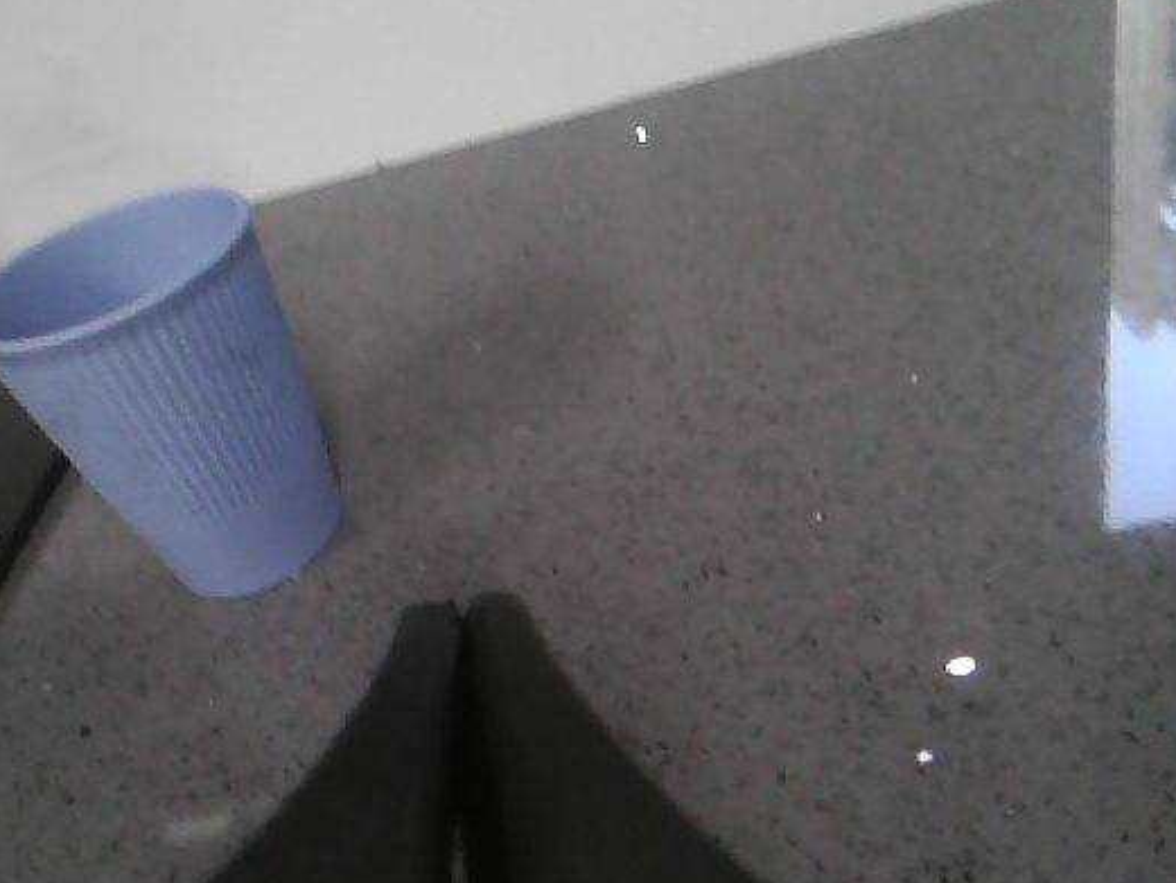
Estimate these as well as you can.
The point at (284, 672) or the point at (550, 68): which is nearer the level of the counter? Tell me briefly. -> It's the point at (284, 672).
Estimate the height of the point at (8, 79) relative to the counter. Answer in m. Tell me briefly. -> It's 0.094 meters up.
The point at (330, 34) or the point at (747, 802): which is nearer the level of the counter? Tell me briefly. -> It's the point at (747, 802).
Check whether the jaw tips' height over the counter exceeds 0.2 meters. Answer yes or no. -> No
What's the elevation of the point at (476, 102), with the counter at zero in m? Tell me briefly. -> Its height is 0.017 meters.
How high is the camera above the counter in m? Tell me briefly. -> It's 0.211 meters up.
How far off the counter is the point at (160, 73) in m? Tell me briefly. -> It's 0.075 meters up.
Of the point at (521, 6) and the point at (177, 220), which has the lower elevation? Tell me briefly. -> The point at (521, 6) is lower.
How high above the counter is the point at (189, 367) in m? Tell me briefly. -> It's 0.084 meters up.
